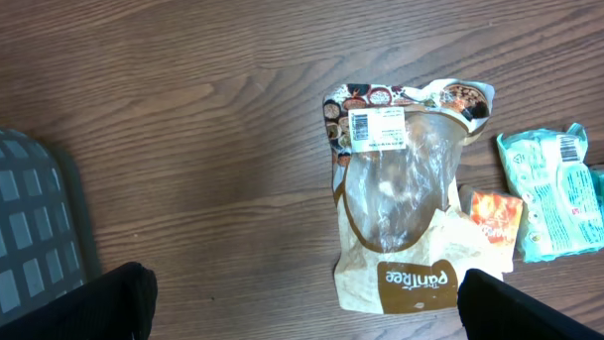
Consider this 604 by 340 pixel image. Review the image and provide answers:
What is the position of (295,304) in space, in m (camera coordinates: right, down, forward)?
(-0.007, 0.140, 0.335)

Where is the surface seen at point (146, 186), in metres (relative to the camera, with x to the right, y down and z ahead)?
(-0.159, 0.017, 0.330)

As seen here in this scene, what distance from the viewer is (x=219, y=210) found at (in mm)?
330

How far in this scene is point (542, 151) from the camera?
0.29 metres

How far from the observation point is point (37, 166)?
264 mm

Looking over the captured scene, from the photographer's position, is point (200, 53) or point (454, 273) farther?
point (200, 53)

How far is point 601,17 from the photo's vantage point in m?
0.30

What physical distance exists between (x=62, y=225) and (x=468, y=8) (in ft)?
1.39

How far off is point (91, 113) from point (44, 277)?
16.2 cm

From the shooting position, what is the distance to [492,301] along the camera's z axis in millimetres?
80

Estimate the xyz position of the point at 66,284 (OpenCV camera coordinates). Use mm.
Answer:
(-197, 96, 268)

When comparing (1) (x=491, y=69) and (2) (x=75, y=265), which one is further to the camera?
(1) (x=491, y=69)

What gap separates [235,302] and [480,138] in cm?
30.0

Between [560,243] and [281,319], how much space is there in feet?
0.91

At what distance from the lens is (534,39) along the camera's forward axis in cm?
30.6

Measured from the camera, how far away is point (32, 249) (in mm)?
240

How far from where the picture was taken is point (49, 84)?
1.066 ft

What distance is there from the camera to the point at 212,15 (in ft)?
1.03

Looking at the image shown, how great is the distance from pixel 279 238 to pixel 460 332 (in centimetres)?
21.3

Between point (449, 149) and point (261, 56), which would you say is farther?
point (261, 56)

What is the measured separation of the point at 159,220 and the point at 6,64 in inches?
8.67
